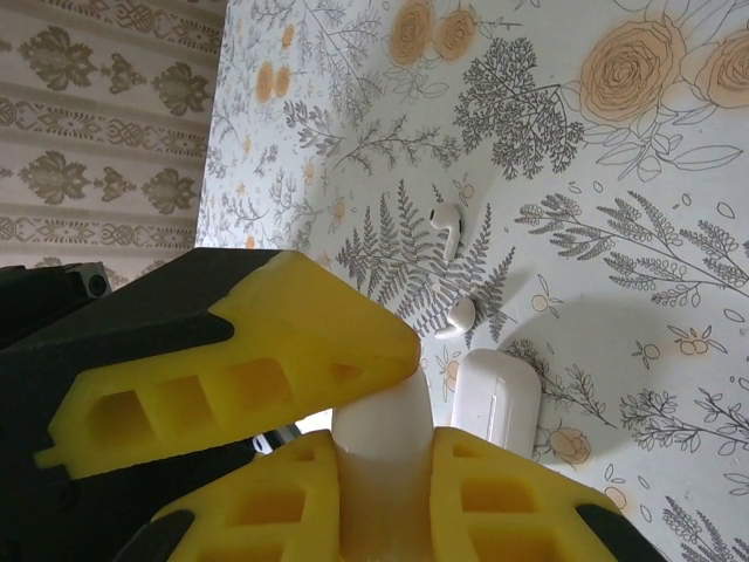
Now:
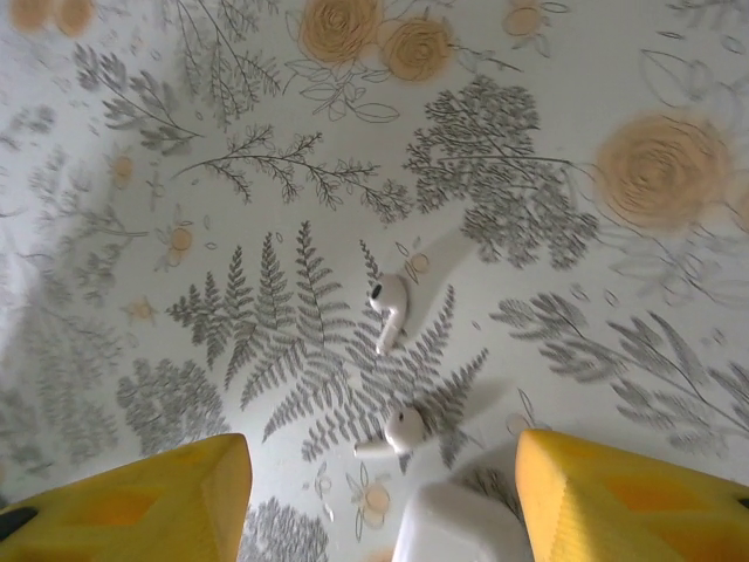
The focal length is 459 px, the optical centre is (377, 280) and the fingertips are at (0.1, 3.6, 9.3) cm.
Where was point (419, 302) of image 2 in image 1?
[469, 220]
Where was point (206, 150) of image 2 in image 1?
[347, 147]
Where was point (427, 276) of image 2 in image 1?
[473, 200]
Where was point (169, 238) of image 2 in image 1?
[333, 210]
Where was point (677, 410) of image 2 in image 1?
[656, 271]
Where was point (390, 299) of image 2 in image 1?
[446, 220]
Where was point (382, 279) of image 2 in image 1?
[444, 208]
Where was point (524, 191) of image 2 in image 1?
[530, 117]
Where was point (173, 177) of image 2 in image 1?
[333, 169]
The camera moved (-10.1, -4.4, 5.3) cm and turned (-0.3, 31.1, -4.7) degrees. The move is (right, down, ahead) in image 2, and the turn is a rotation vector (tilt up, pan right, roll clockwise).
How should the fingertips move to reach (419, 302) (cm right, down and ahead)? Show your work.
Match in image 1: (469, 220)
Lens distortion: small
Corrected for the turn = (469, 220) rotated by (0.3, -31.1, 4.7) degrees = (217, 212)
Shift in x = 217 - 419 = -202 px
Pixels from centre = 217 - 377 = -160 px
Depth = (focal length × move right - pixels from centre × move ahead) / shift = (459 × (-10.1) - (-160) × 5.3) / (-202) = (-4635.9 - (-848)) / (-202) = -3787.9 / (-202) = 18.8 cm
Right of the camera = (x - centre x) × depth / focal length = (419 - 377) × 18.8 / 459 = 1.7 cm
Down from the camera = (y - centre y) × depth / focal length = (302 - 280) × 18.8 / 459 = 0.9 cm
Offset = (right, down, depth) - fingertips = (1.7, 0.9, 18.8) - (0.1, 3.6, 9.3) = (1.6, -2.7, 9.5) cm
If I closed now, would that point be between the fingertips? no
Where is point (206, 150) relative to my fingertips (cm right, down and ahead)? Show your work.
Match in image 1: (347, 147)
Lens distortion: small
Corrected for the turn = (347, 147) rotated by (0.3, -31.1, 4.7) degrees = (73, 102)
Shift in x = 73 - 206 = -133 px
Pixels from centre = 73 - 377 = -304 px
Depth = (focal length × move right - pixels from centre × move ahead) / shift = (459 × (-10.1) - (-304) × 5.3) / (-133) = (-4635.9 - (-1611.2)) / (-133) = -3024.7 / (-133) = 22.7 cm
Right of the camera = (x - centre x) × depth / focal length = (206 - 377) × 22.7 / 459 = -8.5 cm
Down from the camera = (y - centre y) × depth / focal length = (150 - 280) × 22.7 / 459 = -6.4 cm
Offset = (right, down, depth) - fingertips = (-8.5, -6.4, 22.7) - (0.1, 3.6, 9.3) = (-8.6, -10.0, 13.4) cm
If I closed now, would that point be between the fingertips? no
